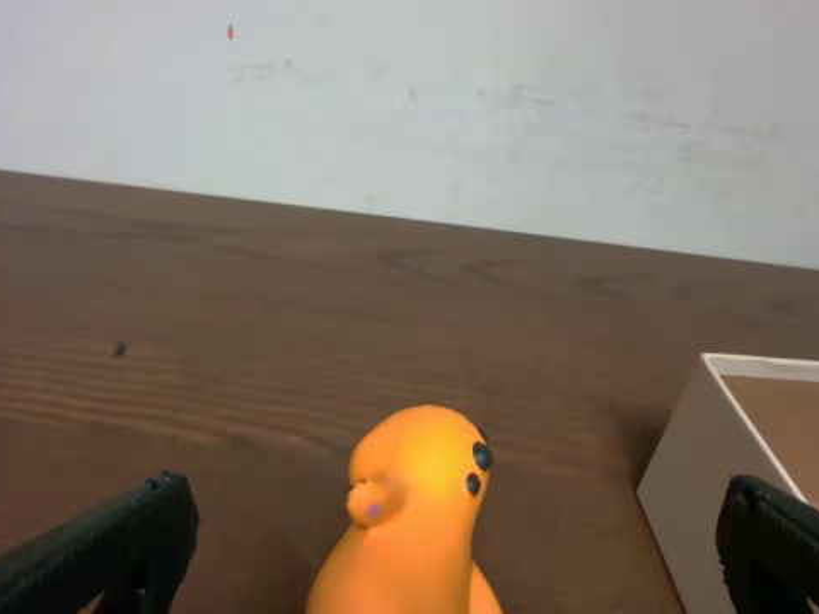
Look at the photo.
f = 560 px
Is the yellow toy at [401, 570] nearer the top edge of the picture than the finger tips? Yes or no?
No.
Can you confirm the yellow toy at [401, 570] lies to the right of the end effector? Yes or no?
No.
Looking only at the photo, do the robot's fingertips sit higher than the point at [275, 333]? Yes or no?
No.
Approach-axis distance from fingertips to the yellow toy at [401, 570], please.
Approx. 0.061 metres.
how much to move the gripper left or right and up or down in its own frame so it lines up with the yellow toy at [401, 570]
Left: 0.016 metres, then down: 0.094 metres.
